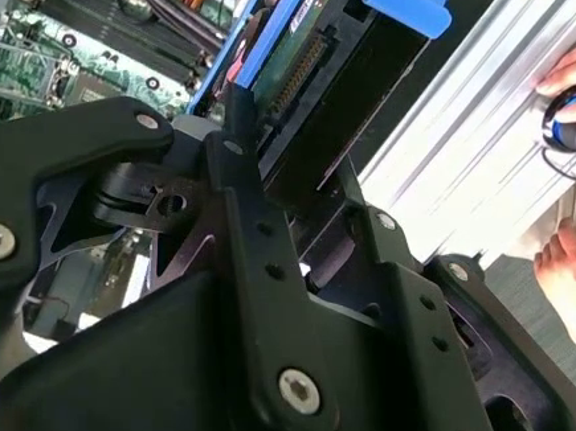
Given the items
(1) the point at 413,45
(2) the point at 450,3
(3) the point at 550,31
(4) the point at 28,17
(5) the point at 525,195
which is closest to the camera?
(1) the point at 413,45

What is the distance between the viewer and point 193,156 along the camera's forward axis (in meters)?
0.12

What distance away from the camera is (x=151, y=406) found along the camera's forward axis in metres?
0.06

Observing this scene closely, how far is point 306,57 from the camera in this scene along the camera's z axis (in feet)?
0.42

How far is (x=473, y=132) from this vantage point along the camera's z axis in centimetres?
48.8

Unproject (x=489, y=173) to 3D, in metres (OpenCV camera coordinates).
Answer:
(0.189, -0.040, 0.514)

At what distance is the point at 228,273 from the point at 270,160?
0.06 m

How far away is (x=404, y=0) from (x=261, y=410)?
88 millimetres

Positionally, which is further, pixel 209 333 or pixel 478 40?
pixel 478 40

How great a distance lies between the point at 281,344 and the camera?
0.07 meters

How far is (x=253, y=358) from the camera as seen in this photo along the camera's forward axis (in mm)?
67

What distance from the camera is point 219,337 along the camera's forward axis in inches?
2.98

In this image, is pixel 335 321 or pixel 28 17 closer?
pixel 335 321

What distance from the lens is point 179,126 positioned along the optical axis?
0.405ft

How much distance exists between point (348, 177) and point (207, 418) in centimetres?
8.8

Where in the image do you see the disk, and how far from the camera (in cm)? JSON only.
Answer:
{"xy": [331, 56], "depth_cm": 12.3}

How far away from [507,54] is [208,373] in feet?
1.49

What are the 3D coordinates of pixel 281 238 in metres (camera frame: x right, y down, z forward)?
(-0.001, 0.004, 0.093)
